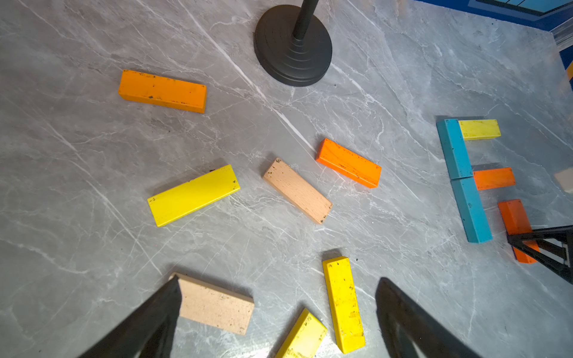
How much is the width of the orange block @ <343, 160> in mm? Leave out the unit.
32

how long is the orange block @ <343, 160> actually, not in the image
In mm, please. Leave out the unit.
91

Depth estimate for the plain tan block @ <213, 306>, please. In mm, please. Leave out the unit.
198

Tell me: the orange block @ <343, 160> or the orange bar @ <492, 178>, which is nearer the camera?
orange block

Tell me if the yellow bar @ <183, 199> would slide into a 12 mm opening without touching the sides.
No.

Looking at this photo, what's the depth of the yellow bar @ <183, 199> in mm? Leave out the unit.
209

